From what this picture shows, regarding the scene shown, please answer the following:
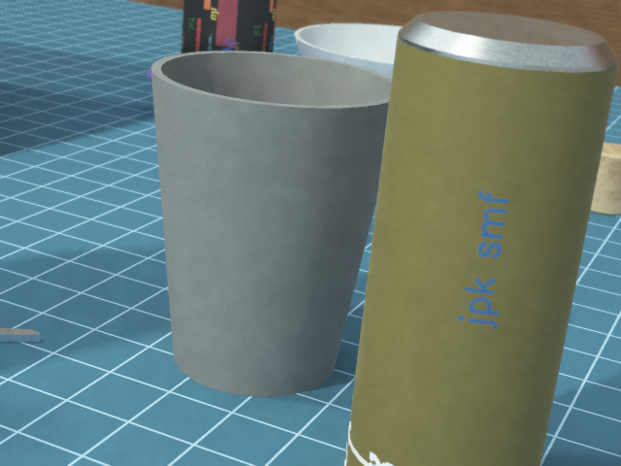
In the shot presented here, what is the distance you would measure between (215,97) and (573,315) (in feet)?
0.67

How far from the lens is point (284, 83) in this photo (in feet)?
1.25

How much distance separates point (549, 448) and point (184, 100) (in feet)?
0.51

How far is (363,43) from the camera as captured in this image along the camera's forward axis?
0.83m

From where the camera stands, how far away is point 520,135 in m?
0.24

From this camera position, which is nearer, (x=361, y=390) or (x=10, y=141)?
(x=361, y=390)

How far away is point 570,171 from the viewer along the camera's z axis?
9.71 inches

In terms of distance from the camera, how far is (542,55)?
23.6cm

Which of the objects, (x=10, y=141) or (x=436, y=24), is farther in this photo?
(x=10, y=141)

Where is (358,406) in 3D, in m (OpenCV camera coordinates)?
(0.013, 0.046, 0.284)

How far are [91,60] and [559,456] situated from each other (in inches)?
22.86

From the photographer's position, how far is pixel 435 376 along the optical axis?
0.26 m

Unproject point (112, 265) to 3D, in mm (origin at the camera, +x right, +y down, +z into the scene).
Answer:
(-82, 13, 443)

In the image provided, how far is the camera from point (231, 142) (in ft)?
1.02

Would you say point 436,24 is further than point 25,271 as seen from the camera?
No

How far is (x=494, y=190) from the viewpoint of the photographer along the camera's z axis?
0.24m

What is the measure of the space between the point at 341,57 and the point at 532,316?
46.3 cm
